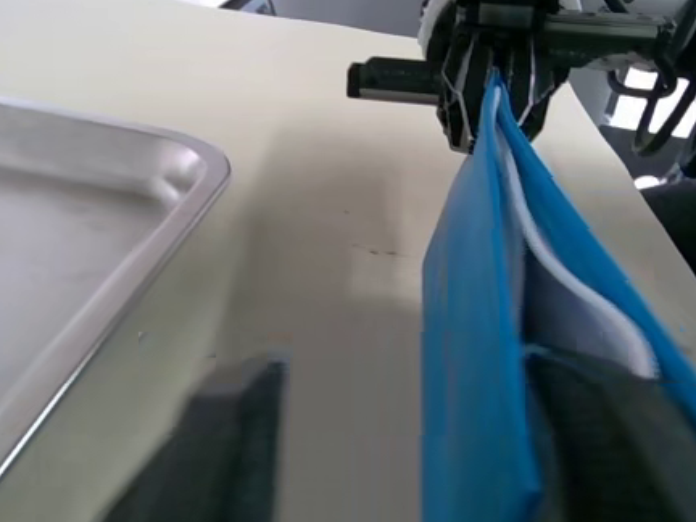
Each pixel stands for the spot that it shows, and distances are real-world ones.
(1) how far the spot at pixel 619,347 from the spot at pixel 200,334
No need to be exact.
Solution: 167 millimetres
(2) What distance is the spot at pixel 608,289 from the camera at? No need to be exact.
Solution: 104 millimetres
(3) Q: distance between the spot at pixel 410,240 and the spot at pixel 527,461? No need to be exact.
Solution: 231 millimetres
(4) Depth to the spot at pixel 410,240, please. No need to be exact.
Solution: 304 millimetres
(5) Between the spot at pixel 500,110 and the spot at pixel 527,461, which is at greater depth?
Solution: The spot at pixel 500,110
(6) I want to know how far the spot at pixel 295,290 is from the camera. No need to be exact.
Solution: 258 millimetres
